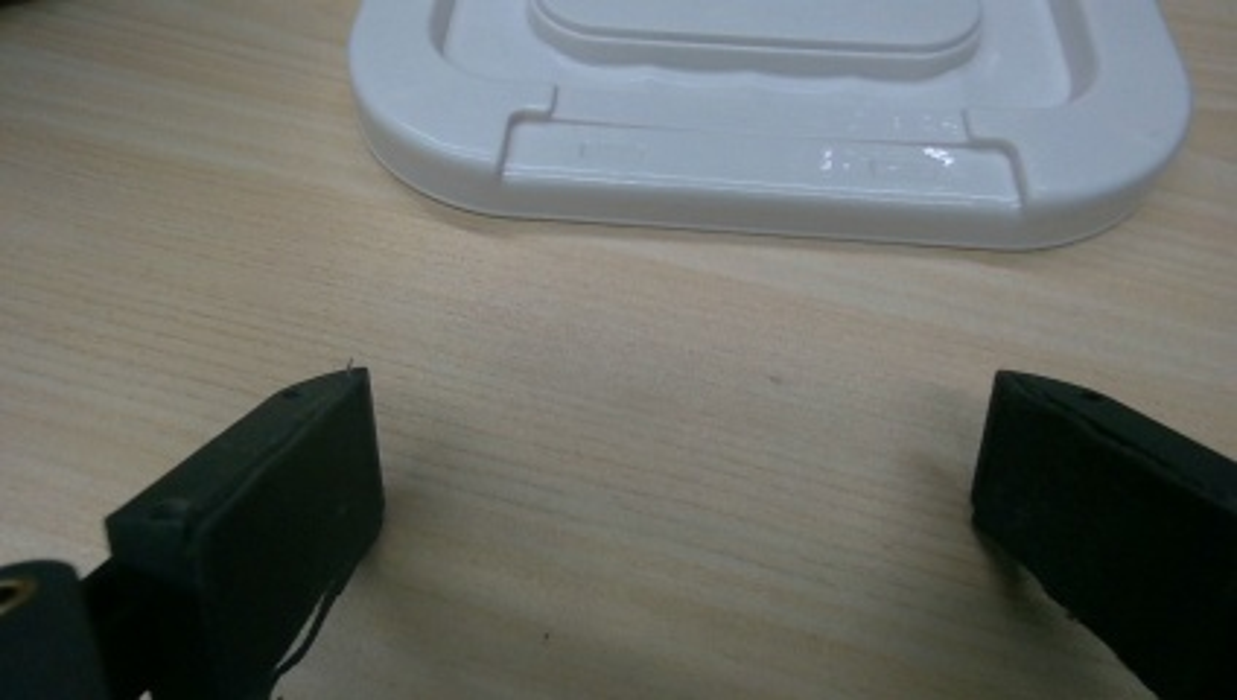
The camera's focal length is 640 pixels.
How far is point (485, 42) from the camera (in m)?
0.136
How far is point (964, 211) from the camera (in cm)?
11.3
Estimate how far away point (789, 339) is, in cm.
11.1
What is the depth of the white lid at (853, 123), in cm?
12.1
